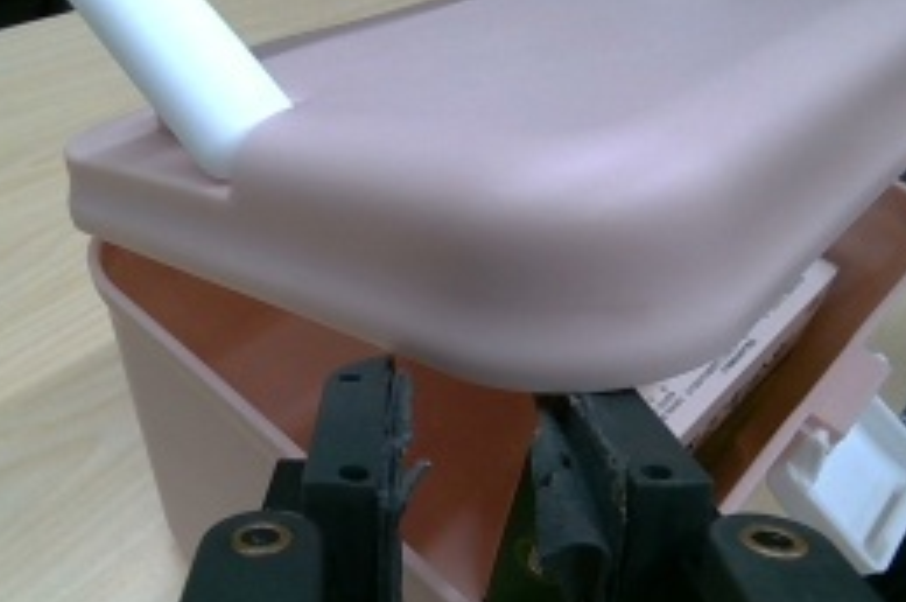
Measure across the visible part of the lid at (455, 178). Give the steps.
Actual size ≈ 18.0 cm
Opposite edges: (71, 178), (897, 178)
Size in pixels = 897 - 71 = 826 px
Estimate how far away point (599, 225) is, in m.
0.089
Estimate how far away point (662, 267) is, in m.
0.091
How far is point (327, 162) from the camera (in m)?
0.107
